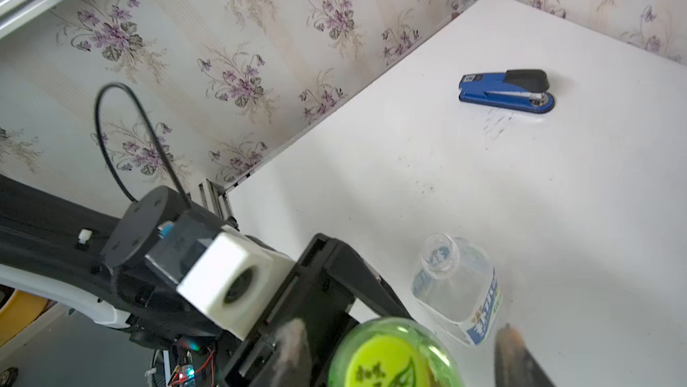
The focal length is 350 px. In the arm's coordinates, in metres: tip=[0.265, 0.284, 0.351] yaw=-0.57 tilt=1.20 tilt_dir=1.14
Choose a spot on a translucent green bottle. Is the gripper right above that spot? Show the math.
Translucent green bottle: at (396, 385)
Where the gripper would land: (428, 373)
Gap right in the picture ~ -0.009 m
Gap up in the picture ~ -0.004 m
Picture right, in the arm's axes = (cos(yaw), sin(yaw)) = (cos(-0.57), sin(-0.57)) = (0.842, -0.540)
Picture up, in the arm's axes = (-sin(yaw), cos(yaw)) = (0.540, 0.842)
Move = gap right * picture right + gap up * picture up = -0.009 * (0.842, -0.540) + (-0.004) * (0.540, 0.842) = (-0.010, 0.001) m
Goal = tip + move = (0.265, 0.284) + (-0.010, 0.001) = (0.255, 0.285) m
Distance to move = sqrt((-0.010)**2 + 0.001**2) = 0.010 m
Lined up (within 0.02 m)? 0.010 < 0.02, so yes
